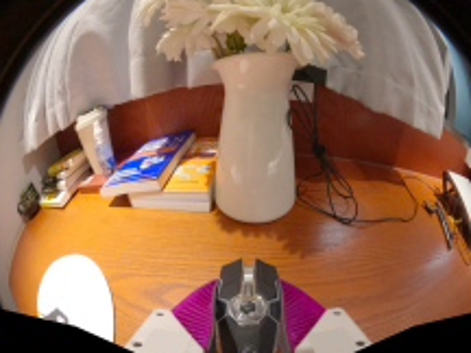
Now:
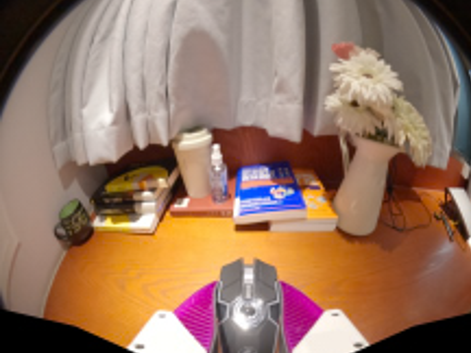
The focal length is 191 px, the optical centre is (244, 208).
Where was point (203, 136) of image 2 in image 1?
[92, 115]
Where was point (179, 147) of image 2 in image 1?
[77, 128]
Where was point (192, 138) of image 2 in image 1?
[84, 118]
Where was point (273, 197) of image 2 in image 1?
[139, 167]
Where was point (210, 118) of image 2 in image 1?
[104, 97]
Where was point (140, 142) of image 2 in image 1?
[50, 131]
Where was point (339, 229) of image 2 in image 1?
[218, 210]
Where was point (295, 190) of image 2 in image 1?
[166, 158]
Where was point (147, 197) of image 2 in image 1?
[62, 176]
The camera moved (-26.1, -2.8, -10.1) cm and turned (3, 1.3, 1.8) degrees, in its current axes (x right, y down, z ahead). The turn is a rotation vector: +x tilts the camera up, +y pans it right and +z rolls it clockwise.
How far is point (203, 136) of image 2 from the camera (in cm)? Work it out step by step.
Same point in image 1: (92, 115)
Lens distortion: too large to triangulate
Estimated depth ~ 37.7 cm
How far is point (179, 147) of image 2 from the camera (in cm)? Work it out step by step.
Same point in image 1: (77, 128)
Lens distortion: too large to triangulate
Estimated depth ~ 36.8 cm
